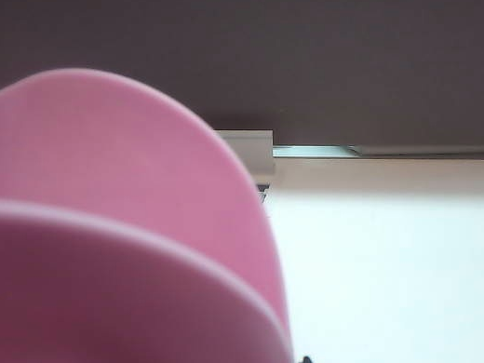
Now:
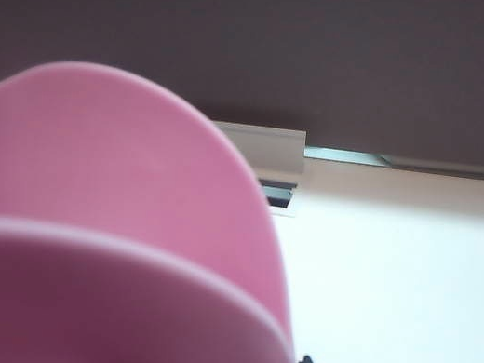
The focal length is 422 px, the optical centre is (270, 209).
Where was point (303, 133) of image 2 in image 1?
[270, 132]
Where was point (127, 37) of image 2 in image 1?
[77, 54]
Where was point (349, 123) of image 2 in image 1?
[315, 117]
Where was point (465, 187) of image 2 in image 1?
[438, 168]
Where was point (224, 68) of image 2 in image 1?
[181, 75]
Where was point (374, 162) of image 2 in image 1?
[345, 154]
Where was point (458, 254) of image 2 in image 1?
[437, 234]
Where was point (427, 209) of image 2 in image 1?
[402, 194]
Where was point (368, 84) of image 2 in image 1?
[328, 75]
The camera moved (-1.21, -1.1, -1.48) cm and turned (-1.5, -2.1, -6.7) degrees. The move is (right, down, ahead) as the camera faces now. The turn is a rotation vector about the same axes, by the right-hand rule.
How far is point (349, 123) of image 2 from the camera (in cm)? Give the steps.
In image 1: (315, 117)
Lens distortion: small
With the camera's turn undone = (315, 117) rotated by (1.5, 2.1, 6.7) degrees = (342, 112)
Parallax in y = 112 - 123 = -11 px
Pixels from centre = 112 - 209 = -97 px
Depth = (focal length × move down - pixels from centre × move ahead) / parallax = (422 × (-1.1) - (-97) × (-1.48)) / (-11) = (-464.2 - 143.56) / (-11) = -607.76 / (-11) = 55.3 cm
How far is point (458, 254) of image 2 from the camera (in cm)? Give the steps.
In image 1: (437, 234)
Lens distortion: small
With the camera's turn undone = (437, 234) rotated by (1.5, 2.1, 6.7) degrees = (451, 244)
Parallax in y = 244 - 254 = -10 px
Pixels from centre = 244 - 209 = 35 px
Depth = (focal length × move down - pixels from centre × move ahead) / parallax = (422 × (-1.1) - 35 × (-1.48)) / (-10) = (-464.2 - (-51.8)) / (-10) = -412.4 / (-10) = 41.2 cm
